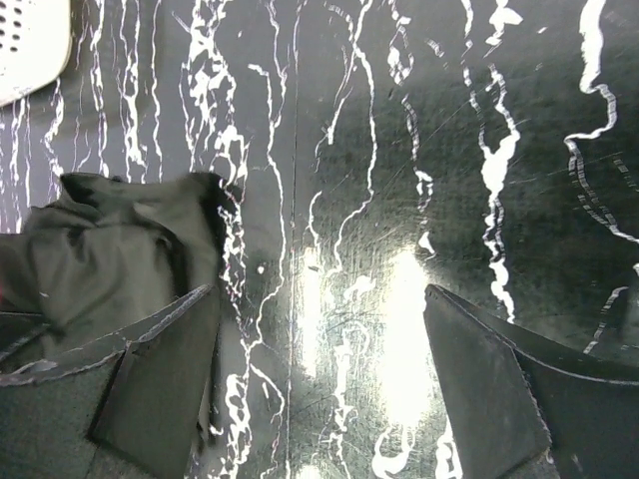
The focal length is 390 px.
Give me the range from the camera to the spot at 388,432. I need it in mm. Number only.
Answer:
232
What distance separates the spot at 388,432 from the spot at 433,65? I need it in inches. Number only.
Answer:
8.3
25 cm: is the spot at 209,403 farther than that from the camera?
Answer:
Yep.
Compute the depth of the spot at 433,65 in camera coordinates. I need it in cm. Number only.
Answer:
20.5
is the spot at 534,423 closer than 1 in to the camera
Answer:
Nope.
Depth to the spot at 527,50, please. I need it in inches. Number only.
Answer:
7.1
